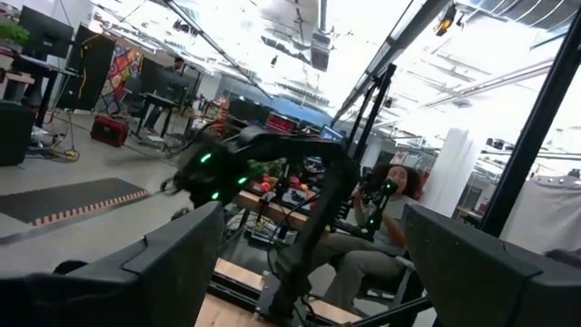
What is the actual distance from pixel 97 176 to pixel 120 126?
1.593m

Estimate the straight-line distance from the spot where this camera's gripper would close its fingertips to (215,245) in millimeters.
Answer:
38

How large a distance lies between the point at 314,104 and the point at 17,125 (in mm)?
4100

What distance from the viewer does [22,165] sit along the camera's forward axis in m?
2.859

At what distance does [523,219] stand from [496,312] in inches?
132.43

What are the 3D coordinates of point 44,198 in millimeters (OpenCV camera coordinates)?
(-2094, 274, 2449)

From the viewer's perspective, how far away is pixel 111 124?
458.3 centimetres

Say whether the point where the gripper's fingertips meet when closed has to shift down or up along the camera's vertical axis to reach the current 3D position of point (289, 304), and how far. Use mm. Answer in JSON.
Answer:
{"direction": "down", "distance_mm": 315}

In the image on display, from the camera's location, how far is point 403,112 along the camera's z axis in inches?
203.68

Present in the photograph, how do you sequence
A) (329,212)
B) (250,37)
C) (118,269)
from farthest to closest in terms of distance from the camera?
(250,37), (329,212), (118,269)

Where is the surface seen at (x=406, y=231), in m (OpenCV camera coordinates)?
(0.040, 0.023, 0.104)

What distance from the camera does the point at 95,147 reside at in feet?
13.793

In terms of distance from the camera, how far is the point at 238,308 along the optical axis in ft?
2.299

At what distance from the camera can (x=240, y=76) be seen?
541.9cm

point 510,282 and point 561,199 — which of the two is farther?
point 561,199

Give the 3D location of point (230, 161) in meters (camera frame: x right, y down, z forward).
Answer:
(-0.112, -0.008, 0.532)

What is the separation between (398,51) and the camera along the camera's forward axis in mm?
2583

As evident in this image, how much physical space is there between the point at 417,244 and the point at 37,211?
2.968 meters

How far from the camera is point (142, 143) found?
5.213 metres

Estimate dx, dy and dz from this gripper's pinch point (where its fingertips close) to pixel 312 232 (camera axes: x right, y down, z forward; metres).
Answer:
(0.036, 0.133, 0.567)

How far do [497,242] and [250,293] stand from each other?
0.759 meters

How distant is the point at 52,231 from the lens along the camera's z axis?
6.871 ft

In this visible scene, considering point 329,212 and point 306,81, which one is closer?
point 329,212

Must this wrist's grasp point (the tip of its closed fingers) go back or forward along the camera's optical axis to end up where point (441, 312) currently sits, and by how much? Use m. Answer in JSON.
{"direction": "back", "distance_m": 0.025}

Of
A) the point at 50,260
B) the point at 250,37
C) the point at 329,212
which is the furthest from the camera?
the point at 250,37

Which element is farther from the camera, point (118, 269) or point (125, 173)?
point (125, 173)

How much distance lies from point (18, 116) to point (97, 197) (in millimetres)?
993
